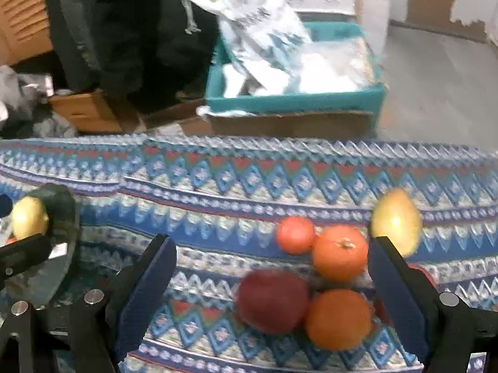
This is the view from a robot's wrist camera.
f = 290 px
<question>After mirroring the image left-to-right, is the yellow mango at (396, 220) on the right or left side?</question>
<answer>left</answer>
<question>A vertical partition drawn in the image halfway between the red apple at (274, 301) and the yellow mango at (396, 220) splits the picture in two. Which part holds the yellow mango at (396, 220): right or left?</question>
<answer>right</answer>
